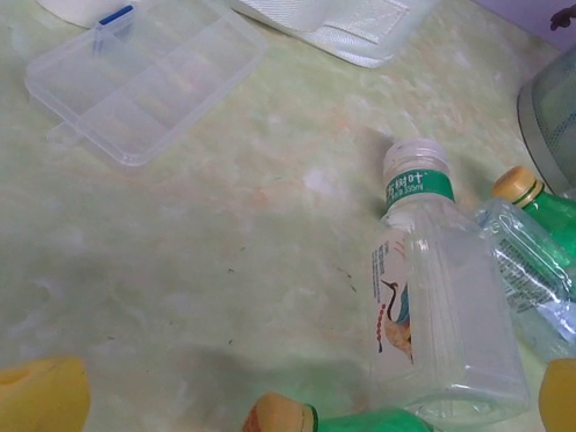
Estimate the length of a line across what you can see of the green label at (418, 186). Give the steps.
Real span ≈ 3.7 cm
Endpoints: (386, 190), (450, 183)
Span in pixels = √((450 − 386)² + (190 − 183)²) = 64 px
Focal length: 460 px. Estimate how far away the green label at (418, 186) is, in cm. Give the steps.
Distance = focal length × real span / span in pixels = 460 × 3.7 / 64 = 26.6 cm
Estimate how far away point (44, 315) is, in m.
0.18
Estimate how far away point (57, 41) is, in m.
0.23
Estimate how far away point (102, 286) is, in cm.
19.2
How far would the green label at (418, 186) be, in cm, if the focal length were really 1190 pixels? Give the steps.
Distance = focal length × real span / span in pixels = 1190 × 3.7 / 64 = 68.8 cm
